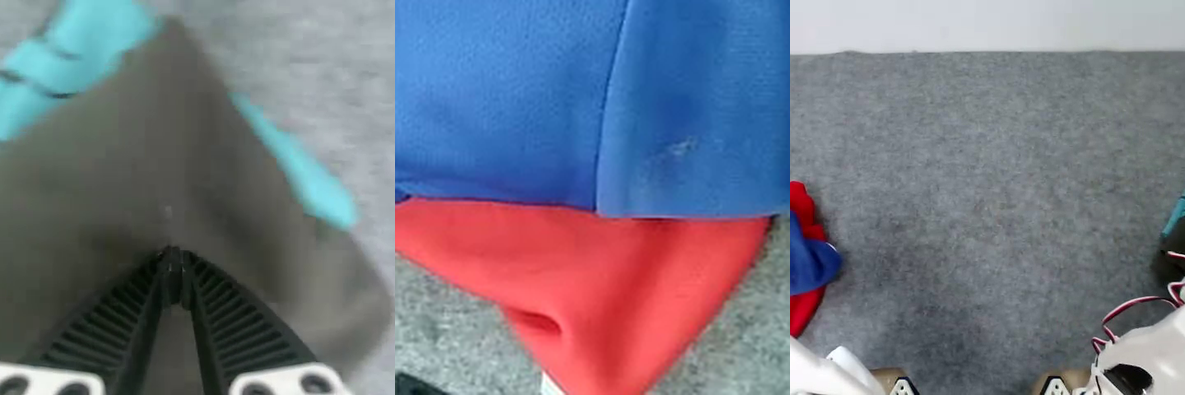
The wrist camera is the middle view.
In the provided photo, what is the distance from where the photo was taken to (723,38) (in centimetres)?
20.1

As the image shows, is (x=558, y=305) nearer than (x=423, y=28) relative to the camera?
No

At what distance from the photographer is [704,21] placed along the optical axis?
0.652 ft

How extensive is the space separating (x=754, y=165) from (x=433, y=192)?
77mm

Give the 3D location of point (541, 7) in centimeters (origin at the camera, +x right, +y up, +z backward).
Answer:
(-1.1, 3.9, -19.5)

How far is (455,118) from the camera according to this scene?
20.7 cm

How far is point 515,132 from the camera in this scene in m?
0.210

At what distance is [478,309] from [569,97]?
0.297ft

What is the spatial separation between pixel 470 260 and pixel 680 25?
8.5cm

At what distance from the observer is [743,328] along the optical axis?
0.259 m

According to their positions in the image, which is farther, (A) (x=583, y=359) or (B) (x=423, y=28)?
(A) (x=583, y=359)

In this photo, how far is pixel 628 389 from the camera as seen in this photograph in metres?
0.245

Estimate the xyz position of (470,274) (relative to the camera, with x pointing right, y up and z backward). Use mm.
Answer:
(-32, -21, -246)

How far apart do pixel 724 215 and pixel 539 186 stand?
0.146ft

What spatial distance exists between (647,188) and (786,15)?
50 millimetres

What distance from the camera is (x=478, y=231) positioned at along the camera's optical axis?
0.244 m

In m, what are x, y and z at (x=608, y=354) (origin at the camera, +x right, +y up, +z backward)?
(0.004, -0.040, -0.241)

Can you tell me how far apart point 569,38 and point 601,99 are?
0.016 metres

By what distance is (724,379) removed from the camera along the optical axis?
260 millimetres

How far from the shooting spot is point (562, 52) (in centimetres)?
19.9
